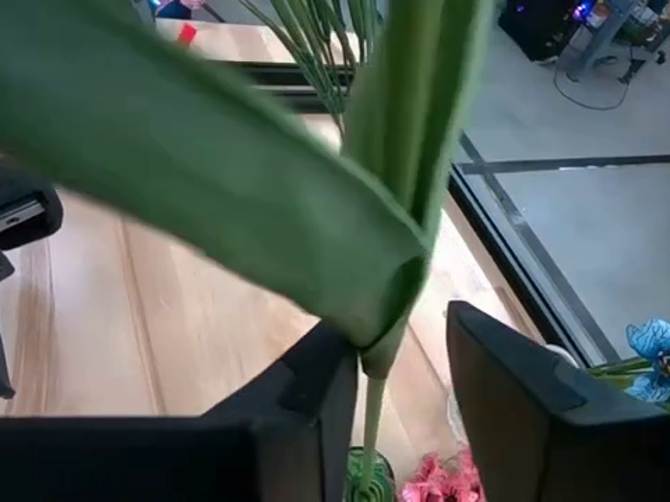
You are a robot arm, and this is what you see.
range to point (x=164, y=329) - 0.35 meters
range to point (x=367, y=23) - 0.22 meters
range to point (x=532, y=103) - 2.46 meters
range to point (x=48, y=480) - 0.04 meters
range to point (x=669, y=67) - 3.36 meters
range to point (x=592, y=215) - 2.00 meters
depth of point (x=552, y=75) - 2.74 meters
